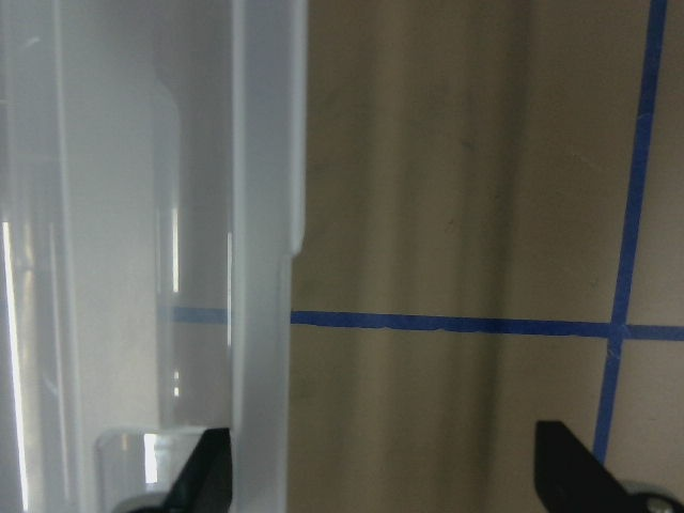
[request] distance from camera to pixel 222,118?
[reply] 30.2 cm
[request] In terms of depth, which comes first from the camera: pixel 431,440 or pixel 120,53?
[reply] pixel 120,53
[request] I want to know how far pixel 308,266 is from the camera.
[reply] 31.8 cm
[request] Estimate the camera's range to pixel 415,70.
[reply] 29.9 cm
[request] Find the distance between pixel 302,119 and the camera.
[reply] 30.3 cm
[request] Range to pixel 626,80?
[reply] 30.0 cm
